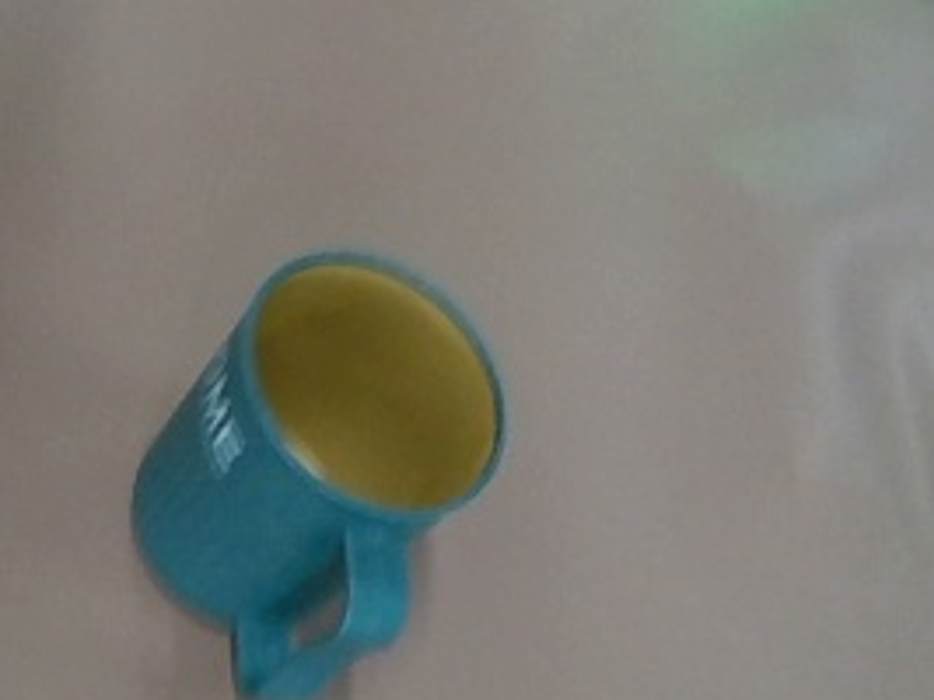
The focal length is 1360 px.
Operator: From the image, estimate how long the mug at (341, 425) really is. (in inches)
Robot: ~5 inches
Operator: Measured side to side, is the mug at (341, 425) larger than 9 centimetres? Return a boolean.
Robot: false
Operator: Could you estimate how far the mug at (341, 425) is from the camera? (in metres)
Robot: ~0.40 metres
